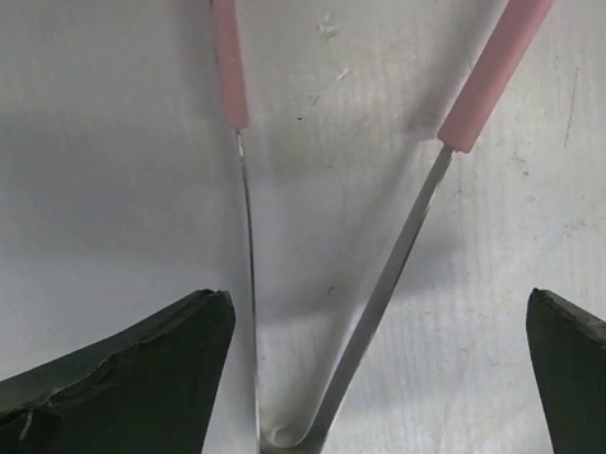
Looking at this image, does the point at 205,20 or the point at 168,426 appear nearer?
the point at 168,426

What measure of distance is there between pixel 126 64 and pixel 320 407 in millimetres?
119

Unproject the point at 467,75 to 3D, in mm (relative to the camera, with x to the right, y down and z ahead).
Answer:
(49, -45, 158)

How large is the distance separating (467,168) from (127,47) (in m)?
0.101

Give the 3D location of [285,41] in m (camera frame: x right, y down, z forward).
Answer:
(-0.004, -0.051, 0.153)

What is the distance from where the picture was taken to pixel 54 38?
0.151 m

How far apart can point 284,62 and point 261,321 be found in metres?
0.077

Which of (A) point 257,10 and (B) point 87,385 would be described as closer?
(B) point 87,385

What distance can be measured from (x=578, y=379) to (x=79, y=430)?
3.49 inches

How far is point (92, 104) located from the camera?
0.509 ft

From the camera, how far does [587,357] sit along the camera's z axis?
0.099 metres

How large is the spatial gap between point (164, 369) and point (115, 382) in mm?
21

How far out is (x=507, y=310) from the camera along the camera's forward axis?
0.178 metres

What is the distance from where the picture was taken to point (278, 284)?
0.171m

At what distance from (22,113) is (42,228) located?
3.1cm

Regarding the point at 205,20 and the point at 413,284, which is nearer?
the point at 205,20

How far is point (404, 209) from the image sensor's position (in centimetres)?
16.7

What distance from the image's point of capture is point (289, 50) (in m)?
0.154

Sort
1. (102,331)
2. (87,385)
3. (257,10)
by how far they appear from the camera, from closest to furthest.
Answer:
(87,385) < (257,10) < (102,331)

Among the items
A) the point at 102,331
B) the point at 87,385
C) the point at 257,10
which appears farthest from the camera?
the point at 102,331

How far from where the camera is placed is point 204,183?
0.162 m

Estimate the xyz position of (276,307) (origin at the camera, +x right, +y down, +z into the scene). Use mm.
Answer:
(-7, 25, 173)

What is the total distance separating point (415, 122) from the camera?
0.527 ft
